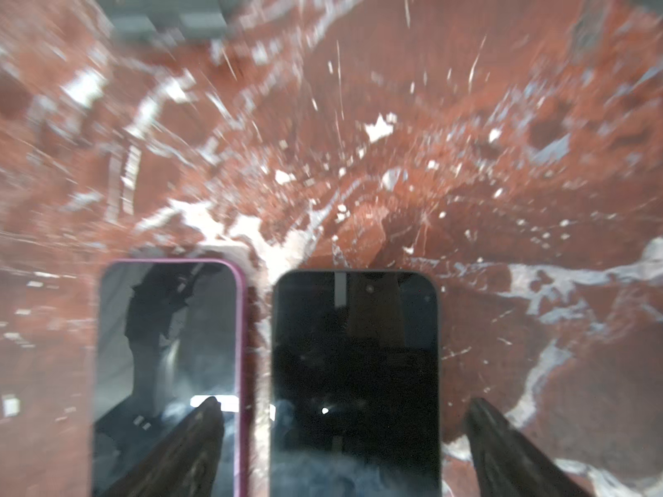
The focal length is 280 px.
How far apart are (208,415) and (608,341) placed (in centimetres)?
15.6

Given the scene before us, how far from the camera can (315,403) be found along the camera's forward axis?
4.70 inches

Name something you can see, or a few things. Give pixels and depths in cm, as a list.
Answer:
- pink-edged phone (168, 344): 13.0 cm
- dark phone (356, 366): 11.8 cm

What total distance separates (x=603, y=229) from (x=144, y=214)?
21.3 cm

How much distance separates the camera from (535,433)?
0.375 feet

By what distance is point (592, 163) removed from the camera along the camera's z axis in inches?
4.66

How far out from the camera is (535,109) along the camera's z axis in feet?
0.403

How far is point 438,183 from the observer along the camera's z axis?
127 millimetres

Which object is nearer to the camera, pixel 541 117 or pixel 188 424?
pixel 188 424

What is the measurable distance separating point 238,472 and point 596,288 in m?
0.173

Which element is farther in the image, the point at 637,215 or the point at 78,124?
the point at 78,124

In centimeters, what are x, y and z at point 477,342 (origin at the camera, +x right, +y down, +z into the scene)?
(6.4, 3.8, 12.0)

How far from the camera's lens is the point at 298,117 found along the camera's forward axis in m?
0.138

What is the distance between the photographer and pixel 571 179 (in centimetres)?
11.9

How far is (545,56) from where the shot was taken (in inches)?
4.87

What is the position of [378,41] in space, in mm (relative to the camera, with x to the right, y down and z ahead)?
(23, -93, 135)

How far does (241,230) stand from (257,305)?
0.035 m

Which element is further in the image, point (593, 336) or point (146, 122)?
point (146, 122)
